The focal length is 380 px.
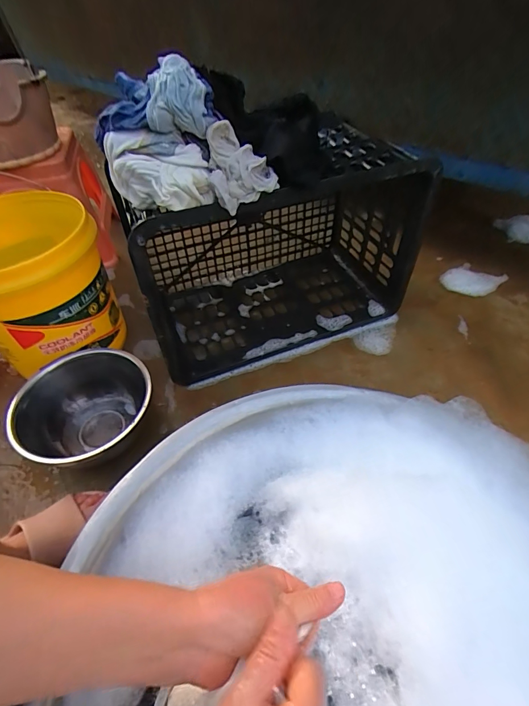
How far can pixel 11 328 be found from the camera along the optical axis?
2.028ft

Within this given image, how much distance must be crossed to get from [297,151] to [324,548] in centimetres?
45.4

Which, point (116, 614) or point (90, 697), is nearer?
point (116, 614)

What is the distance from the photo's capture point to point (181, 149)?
0.456 m

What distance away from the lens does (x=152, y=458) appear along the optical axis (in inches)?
17.19

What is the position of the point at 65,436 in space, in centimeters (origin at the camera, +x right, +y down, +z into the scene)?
(-33.8, 14.2, 64.0)

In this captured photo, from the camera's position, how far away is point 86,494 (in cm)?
54.4

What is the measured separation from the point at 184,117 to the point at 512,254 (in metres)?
0.903

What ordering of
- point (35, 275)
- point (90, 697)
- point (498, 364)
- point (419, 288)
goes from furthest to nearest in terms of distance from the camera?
1. point (419, 288)
2. point (498, 364)
3. point (35, 275)
4. point (90, 697)

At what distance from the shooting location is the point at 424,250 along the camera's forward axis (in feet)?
3.209

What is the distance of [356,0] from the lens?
687 millimetres

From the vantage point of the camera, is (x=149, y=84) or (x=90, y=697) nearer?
(x=90, y=697)

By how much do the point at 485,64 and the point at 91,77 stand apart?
5.681ft

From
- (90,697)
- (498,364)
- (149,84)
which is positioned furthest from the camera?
(498,364)

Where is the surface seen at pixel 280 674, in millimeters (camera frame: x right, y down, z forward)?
(9, 182, 214)

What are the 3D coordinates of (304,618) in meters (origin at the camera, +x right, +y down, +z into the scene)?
(0.028, 0.182, 0.259)

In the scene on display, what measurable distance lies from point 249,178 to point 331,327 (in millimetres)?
370

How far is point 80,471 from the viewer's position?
59.1 centimetres

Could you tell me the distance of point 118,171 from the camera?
1.544 ft

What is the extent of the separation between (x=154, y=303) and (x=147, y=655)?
1.413 feet

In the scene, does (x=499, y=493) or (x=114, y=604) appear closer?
(x=114, y=604)

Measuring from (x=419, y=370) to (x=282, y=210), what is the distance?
0.434 meters

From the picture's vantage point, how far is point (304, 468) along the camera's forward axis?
1.452 ft
